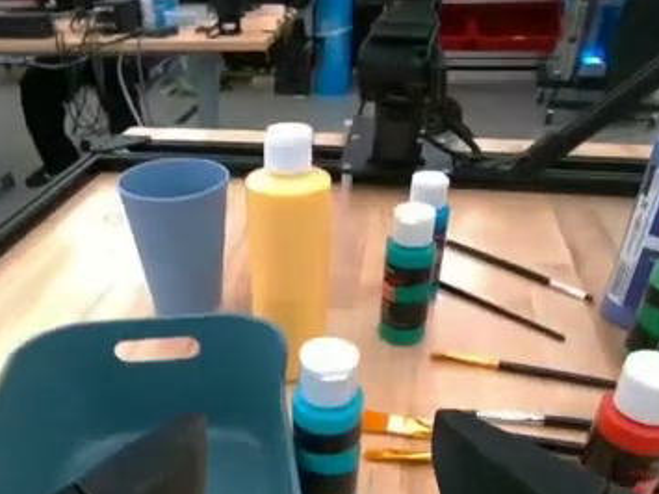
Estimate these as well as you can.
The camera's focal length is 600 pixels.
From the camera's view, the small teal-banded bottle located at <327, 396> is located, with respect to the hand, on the right.
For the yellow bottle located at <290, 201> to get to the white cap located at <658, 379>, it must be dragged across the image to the right.
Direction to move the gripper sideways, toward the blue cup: left.
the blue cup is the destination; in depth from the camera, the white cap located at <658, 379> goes farther
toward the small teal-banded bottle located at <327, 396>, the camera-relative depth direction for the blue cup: closer
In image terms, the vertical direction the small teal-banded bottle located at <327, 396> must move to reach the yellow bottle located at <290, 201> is up.
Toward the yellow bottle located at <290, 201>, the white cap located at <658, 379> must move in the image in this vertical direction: up.
